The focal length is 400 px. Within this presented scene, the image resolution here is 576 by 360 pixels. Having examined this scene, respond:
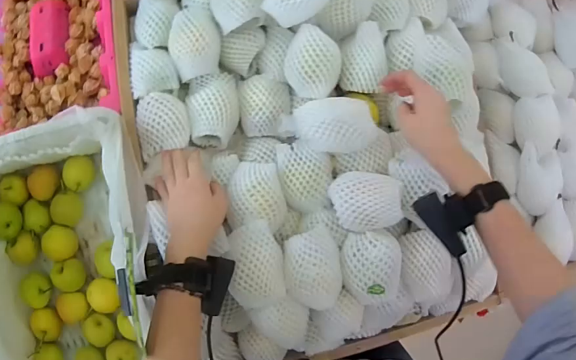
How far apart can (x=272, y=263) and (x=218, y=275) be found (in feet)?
0.253

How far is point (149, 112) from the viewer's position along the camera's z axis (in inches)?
20.73

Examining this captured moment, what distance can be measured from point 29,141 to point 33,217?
0.183 metres

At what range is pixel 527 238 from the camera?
1.118ft

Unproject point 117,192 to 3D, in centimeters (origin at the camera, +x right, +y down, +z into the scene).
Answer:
(-22.0, 1.3, 48.7)

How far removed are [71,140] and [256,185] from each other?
26.9cm

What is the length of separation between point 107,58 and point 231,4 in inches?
8.01

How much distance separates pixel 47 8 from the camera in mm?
566

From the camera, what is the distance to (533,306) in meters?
0.329

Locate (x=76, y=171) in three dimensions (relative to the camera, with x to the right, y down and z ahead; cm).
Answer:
(-35.5, -2.0, 61.2)

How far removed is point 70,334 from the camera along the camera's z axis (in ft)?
2.113

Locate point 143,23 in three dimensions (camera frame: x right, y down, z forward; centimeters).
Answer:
(-21.2, -23.4, 53.9)

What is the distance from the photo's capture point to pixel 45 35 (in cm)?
56.4

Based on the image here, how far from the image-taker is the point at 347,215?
496mm

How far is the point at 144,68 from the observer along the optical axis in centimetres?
53.2

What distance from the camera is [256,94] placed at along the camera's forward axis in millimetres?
570

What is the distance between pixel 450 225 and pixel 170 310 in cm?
29.0
